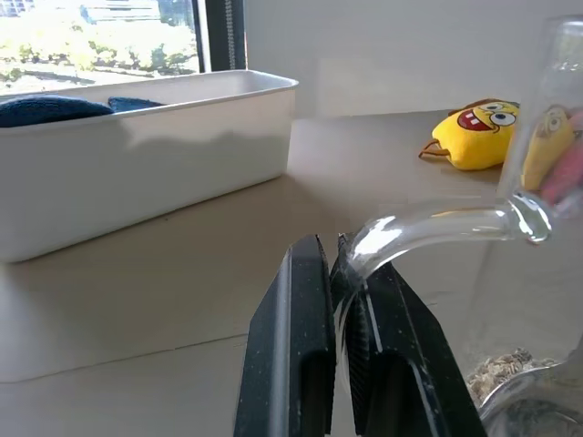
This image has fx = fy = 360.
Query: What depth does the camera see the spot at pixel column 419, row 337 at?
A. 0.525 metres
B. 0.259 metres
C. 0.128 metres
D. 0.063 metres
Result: D. 0.063 metres
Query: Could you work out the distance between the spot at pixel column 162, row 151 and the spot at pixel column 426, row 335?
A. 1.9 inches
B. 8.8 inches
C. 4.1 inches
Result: B. 8.8 inches
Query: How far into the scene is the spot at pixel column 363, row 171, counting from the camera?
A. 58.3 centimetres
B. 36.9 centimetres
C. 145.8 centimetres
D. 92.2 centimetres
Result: B. 36.9 centimetres
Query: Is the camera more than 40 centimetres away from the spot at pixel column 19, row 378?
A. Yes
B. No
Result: B. No
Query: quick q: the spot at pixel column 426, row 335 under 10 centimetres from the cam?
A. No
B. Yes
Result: B. Yes
